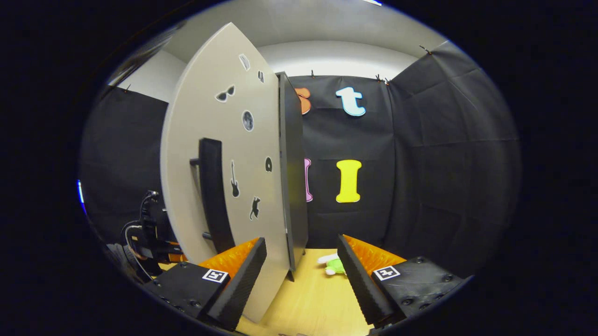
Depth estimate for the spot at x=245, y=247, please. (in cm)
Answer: 11.5 cm
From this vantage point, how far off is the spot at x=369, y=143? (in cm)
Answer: 74.7 cm
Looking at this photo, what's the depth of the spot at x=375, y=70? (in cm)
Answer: 77.2 cm
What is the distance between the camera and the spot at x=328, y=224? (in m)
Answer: 0.813 m
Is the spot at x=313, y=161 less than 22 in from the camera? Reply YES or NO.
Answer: NO
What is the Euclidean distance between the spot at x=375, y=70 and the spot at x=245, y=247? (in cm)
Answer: 130.0 cm
